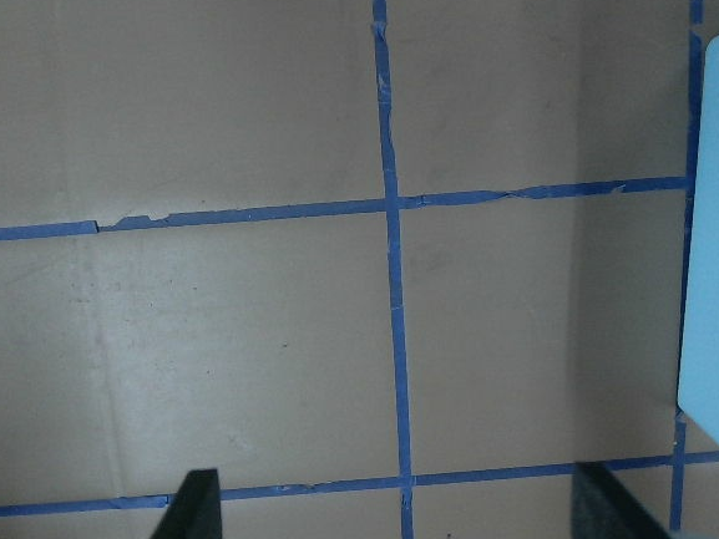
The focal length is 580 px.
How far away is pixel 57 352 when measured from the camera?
467 mm

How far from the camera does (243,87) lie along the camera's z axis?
0.433 metres

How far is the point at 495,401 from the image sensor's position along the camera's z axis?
0.489 metres

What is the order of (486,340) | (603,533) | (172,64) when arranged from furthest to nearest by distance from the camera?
1. (486,340)
2. (172,64)
3. (603,533)

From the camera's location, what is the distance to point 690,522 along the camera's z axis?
51.8cm

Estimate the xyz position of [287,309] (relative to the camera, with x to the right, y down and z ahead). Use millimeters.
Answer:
(-58, 32, 468)

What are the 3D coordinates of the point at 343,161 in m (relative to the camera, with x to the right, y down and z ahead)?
(-0.013, -0.084, 0.447)

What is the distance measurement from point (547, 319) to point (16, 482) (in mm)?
469

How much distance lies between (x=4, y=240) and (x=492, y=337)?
39.7 centimetres

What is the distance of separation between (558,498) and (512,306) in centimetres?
18.1

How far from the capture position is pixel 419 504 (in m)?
0.505

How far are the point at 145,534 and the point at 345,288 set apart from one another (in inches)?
11.10

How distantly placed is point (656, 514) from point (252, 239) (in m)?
0.427

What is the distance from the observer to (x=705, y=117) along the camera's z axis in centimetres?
44.4

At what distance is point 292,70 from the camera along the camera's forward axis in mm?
432

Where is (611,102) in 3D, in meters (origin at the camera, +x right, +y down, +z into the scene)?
(0.192, -0.127, 0.445)

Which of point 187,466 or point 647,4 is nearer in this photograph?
point 647,4

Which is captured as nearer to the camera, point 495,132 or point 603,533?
point 603,533

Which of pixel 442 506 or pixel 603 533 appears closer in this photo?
pixel 603 533

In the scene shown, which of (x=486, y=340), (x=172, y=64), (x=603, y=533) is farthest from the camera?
(x=486, y=340)

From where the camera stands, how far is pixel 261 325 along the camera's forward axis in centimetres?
46.9

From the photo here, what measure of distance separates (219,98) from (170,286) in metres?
0.152

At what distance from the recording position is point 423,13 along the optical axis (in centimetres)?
42.8
